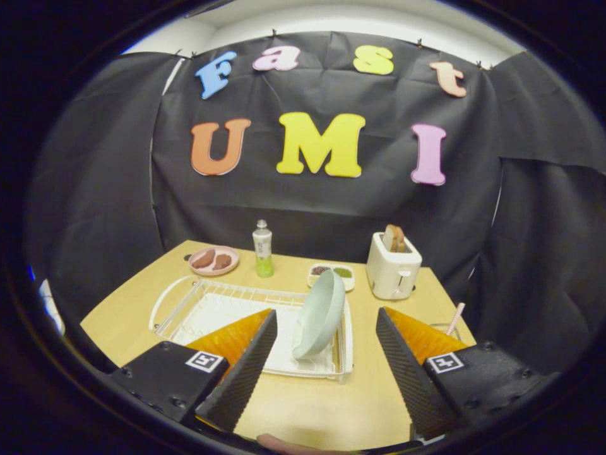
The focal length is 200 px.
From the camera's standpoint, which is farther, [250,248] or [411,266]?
[250,248]

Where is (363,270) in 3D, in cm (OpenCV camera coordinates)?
(23.9, 19.5, 76.7)

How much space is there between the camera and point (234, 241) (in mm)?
945

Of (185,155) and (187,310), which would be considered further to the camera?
(185,155)

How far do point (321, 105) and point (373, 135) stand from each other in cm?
26.4

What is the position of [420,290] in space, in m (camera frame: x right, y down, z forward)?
(0.399, 0.252, 0.588)

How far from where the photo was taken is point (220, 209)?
901mm

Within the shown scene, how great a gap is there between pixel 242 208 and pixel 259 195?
0.106m

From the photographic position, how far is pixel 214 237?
0.952 meters

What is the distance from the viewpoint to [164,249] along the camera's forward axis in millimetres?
1031

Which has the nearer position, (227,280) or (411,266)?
(411,266)

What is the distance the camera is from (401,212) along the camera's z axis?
78.7 centimetres

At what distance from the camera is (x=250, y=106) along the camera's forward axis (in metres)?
0.731

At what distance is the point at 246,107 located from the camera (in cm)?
73.5

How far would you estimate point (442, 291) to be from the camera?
1.841ft

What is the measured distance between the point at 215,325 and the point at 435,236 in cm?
94.2

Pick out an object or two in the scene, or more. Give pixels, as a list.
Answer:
- plate (320,314)

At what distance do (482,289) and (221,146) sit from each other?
1470 millimetres
